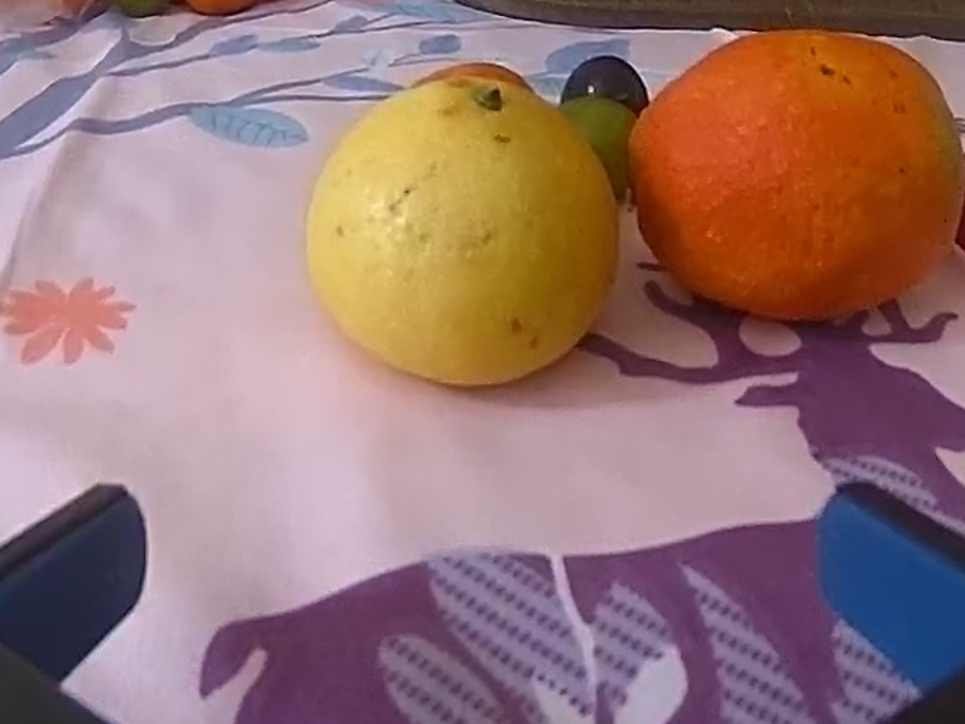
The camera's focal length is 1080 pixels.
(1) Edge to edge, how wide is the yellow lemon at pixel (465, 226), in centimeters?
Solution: Around 6 centimeters
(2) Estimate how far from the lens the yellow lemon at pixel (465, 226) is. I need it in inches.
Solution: Around 8 inches
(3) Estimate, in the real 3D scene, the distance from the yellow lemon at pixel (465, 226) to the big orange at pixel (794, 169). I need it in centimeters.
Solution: Around 7 centimeters
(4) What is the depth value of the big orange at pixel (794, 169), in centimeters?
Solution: Around 21 centimeters
